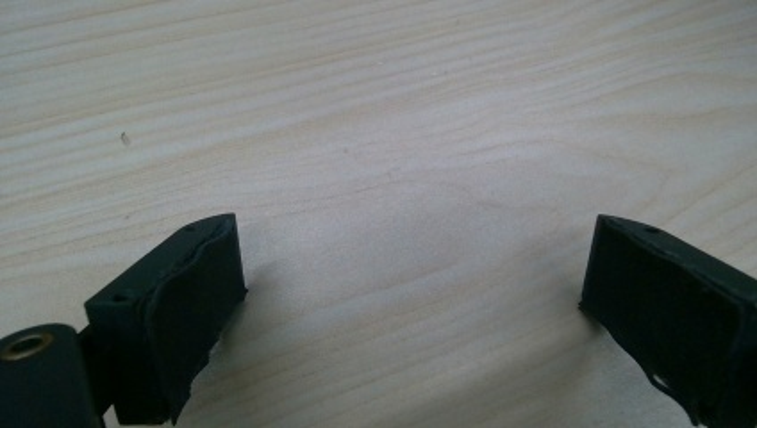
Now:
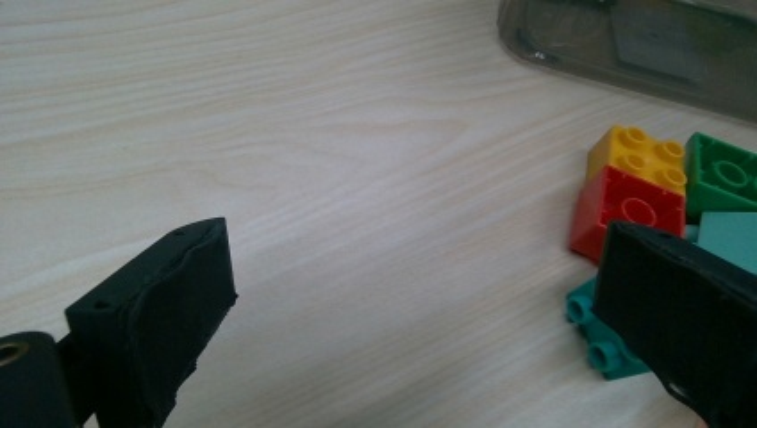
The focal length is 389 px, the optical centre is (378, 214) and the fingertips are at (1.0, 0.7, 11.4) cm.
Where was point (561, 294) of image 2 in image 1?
out of view
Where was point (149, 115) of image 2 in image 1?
[365, 104]
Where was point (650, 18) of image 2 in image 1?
out of view
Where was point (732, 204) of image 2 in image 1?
out of view
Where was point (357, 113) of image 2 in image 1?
[639, 98]
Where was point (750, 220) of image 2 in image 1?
out of view
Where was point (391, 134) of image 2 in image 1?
[698, 130]
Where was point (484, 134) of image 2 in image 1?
out of view
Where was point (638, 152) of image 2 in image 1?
out of view
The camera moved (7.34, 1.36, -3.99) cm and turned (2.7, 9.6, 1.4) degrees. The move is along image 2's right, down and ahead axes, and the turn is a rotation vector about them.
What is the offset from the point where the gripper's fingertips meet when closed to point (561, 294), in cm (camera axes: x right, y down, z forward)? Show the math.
Match in image 1: out of view, so can't triangulate
Depth ~ 14.7 cm
Right of the camera = (x - centre x) * depth / focal length = (561 - 378) * 14.7 / 389 = 6.9 cm
Down from the camera = (y - centre y) * depth / focal length = (294 - 214) * 14.7 / 389 = 3.0 cm
From the fingertips = (right, down, depth) - fingertips = (6.9, 3.0, 14.7) - (1.0, 0.7, 11.4) = (5.9, 2.3, 3.3) cm
Would closing now pinch that exact spot? no
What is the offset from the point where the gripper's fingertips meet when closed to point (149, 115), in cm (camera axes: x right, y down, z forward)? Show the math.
Match in image 1: (365, 104)
Lens distortion: small
Without the rotation = (365, 104) rotated by (-2.7, -9.6, -1.4) degrees = (297, 123)
Disparity in x = 297 - 149 = 148 px
Pixels from centre = 297 - 378 = -81 px
Depth = (focal length * move right - pixels from centre * move ahead) / disparity = (389 * 7.34 - (-81) * (-3.99)) / 148 = (2855.26 - 323.19) / 148 = 2532.07 / 148 = 17.1 cm
Right of the camera = (x - centre x) * depth / focal length = (149 - 378) * 17.1 / 389 = -10.1 cm
Down from the camera = (y - centre y) * depth / focal length = (115 - 214) * 17.1 / 389 = -4.4 cm
From the fingertips = (right, down, depth) - fingertips = (-10.1, -4.4, 17.1) - (1.0, 0.7, 11.4) = (-11.1, -5.1, 5.7) cm
Would closing now pinch that exact spot? no
